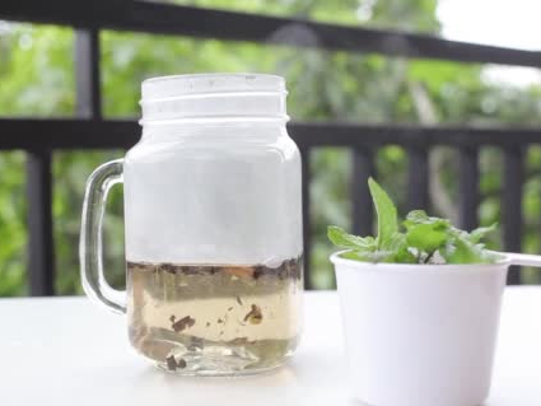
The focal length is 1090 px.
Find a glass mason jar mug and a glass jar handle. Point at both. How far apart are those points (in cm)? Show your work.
Glass mason jar mug: at (206, 227), depth ≈ 47.3 cm
Glass jar handle: at (96, 238), depth ≈ 52.4 cm
Difference in the image plane ≈ 5.6 cm
Depth difference = 52.4 - 47.3 = 5.1 cm
Total distance = sqrt(difference in the image plane^2 + depth difference^2) = sqrt(5.6^2 + 5.1^2) = 7.6 cm
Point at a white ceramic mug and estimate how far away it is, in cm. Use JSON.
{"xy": [428, 330], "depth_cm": 42.3}
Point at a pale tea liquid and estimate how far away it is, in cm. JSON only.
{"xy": [215, 316], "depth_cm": 47.3}
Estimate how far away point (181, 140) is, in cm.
48.7
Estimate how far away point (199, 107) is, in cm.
48.4
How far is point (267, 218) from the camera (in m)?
0.481
